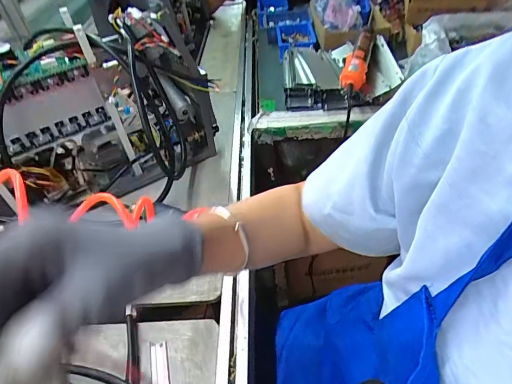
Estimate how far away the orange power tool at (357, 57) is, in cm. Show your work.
Edges: (365, 28), (353, 91)
True size parallel to the image plane ≈ 14.1 cm
Size in pixels = √((365 - 353)² + (91 - 28)²) = 64 px
Focal length ≈ 370 px
Distance = focal length × true size / size in pixels = 370 × 14.1 / 64 = 81.5 cm
